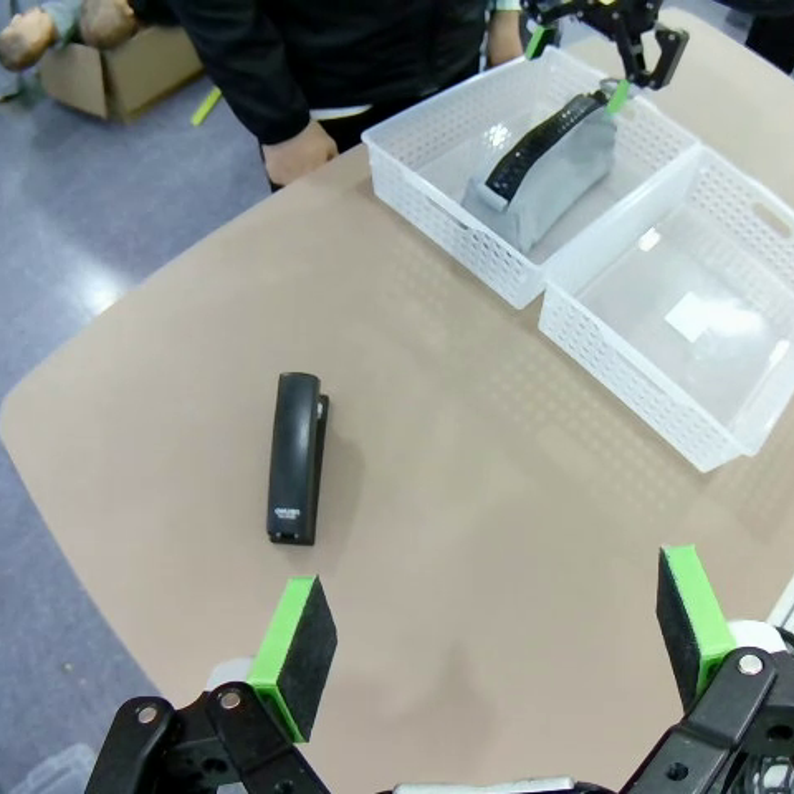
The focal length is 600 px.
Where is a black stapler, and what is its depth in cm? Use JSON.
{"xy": [300, 425], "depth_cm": 40.2}
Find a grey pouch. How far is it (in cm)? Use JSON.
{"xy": [564, 156], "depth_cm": 53.8}
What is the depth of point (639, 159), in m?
0.620
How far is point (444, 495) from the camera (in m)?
0.447
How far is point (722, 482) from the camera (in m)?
0.475
